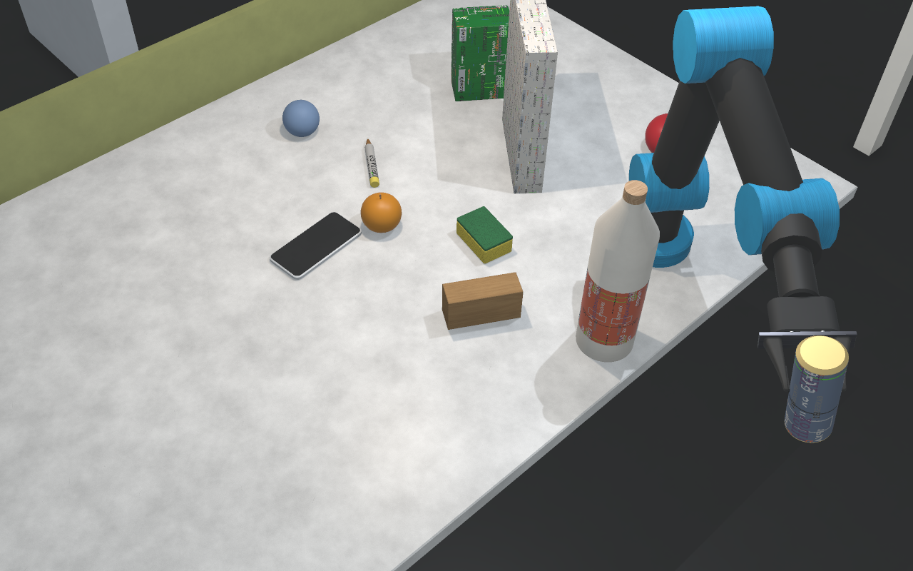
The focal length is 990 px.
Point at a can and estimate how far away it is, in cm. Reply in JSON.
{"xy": [815, 388], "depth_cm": 105.2}
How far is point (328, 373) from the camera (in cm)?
145.8
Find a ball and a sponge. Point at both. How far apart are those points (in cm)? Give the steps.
Ball: pixel (300, 118), depth: about 176.5 cm
Sponge: pixel (484, 235), depth: about 160.4 cm
Gap in the image plane: about 38.8 cm
Depth gap = 176.5 - 160.4 = 16.1 cm
Straight-line distance = sqrt(gap in the image plane^2 + depth gap^2) = sqrt(38.8^2 + 16.1^2) = 42.0 cm
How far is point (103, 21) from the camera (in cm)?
265.6
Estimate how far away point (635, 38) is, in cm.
322.7
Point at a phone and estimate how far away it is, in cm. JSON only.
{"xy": [315, 245], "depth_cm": 162.0}
